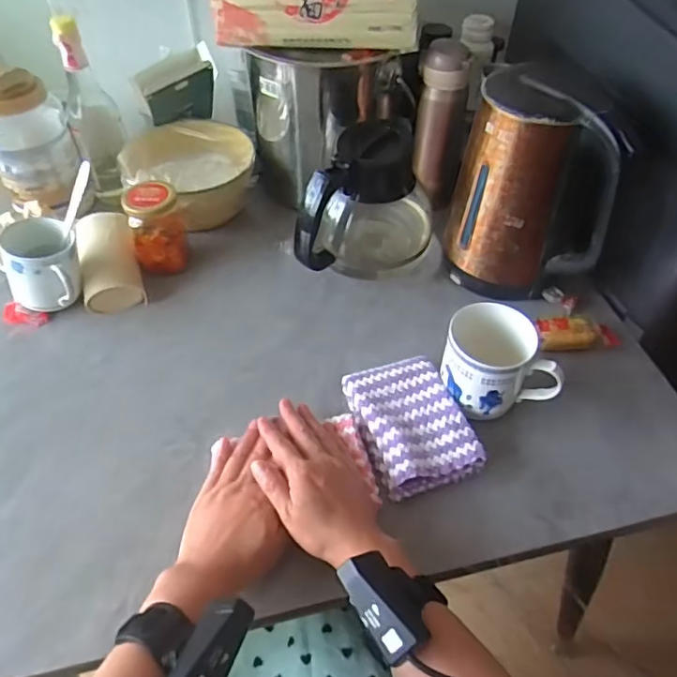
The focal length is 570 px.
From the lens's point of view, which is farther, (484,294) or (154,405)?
(484,294)

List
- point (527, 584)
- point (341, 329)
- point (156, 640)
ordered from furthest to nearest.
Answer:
1. point (527, 584)
2. point (341, 329)
3. point (156, 640)

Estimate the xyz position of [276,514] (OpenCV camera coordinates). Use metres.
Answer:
(-0.053, 0.150, 0.487)

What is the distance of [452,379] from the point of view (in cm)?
57.3

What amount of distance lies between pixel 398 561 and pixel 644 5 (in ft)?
1.99

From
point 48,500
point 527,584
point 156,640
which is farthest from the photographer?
point 527,584

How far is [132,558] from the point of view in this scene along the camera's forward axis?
0.50 metres

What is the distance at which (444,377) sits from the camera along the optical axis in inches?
22.99

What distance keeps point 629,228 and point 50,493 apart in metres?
0.67

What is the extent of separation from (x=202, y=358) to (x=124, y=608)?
267 mm

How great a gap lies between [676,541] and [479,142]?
0.94 metres

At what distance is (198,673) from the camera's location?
35.4cm

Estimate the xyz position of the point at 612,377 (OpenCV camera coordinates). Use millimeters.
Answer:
(294, 42, 610)

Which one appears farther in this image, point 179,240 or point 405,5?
point 179,240

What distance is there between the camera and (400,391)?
0.59 m

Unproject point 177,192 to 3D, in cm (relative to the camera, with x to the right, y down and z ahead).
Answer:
(-19.9, -18.0, 70.3)

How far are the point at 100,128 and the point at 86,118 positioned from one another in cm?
2.0

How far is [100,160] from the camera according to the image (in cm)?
79.5

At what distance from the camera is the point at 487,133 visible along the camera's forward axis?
1.908 ft

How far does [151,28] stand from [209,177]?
1.033ft

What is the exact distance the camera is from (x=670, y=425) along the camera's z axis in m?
0.58

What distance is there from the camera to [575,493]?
0.54 m

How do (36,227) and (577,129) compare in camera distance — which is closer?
(577,129)
